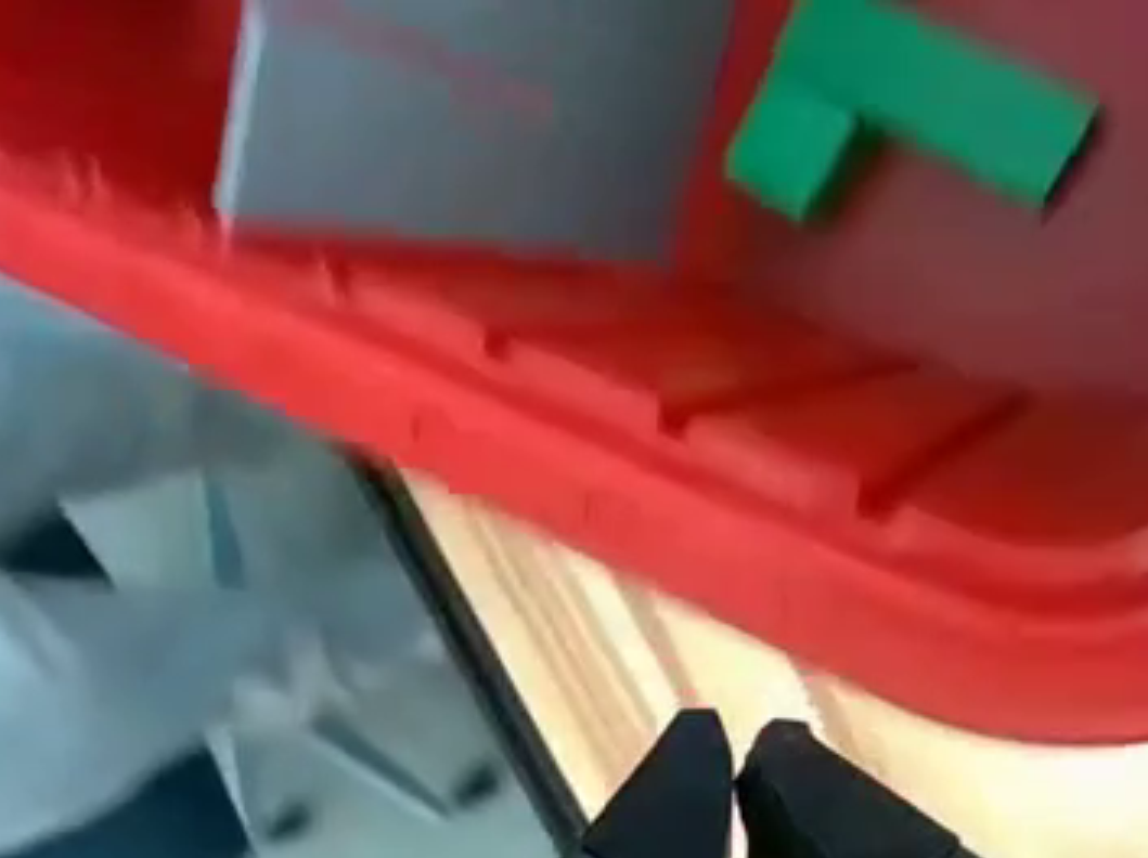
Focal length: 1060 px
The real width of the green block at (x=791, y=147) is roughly 3.0 cm.
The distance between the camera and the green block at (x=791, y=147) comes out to 28.6 cm.
